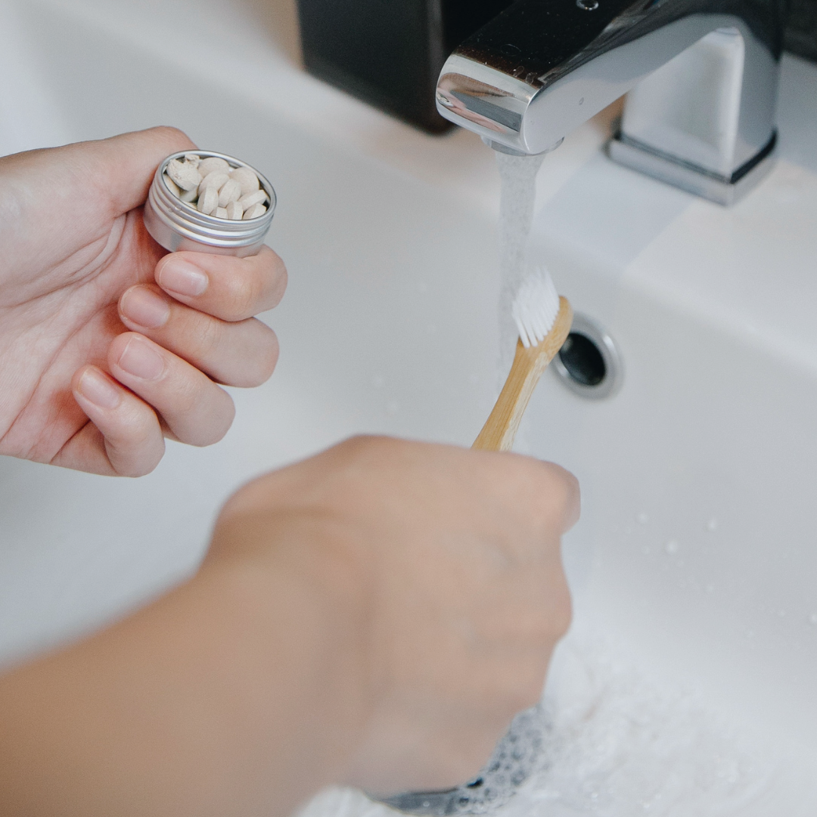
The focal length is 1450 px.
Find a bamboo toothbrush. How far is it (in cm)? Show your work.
Pixel: (529, 356)
Edges: (496, 449), (550, 274)
Apparent size = √((550 - 496)² + (449 - 274)²) = 183 px
Physical size ≈ 6.0 cm
Distance from the camera = focal length × physical size / apparent size = 1450 × 6.0 / 183 = 47.5 cm
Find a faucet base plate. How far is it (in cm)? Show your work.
Pixel: (691, 172)
Edges: (608, 155), (762, 180)
Apparent size = √((762 - 608)² + (180 - 155)²) = 156 px
Physical size ≈ 5.8 cm
Distance from the camera = focal length × physical size / apparent size = 1450 × 5.8 / 156 = 53.9 cm
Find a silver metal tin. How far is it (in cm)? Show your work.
Pixel: (202, 226)
Edges: (144, 206), (267, 230)
Apparent size = √((267 - 144)² + (230 - 206)²) = 125 px
Physical size ≈ 4.0 cm
Distance from the camera = focal length × physical size / apparent size = 1450 × 4.0 / 125 = 46.4 cm
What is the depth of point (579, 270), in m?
0.530
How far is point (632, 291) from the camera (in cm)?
51.6
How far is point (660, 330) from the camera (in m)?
0.516
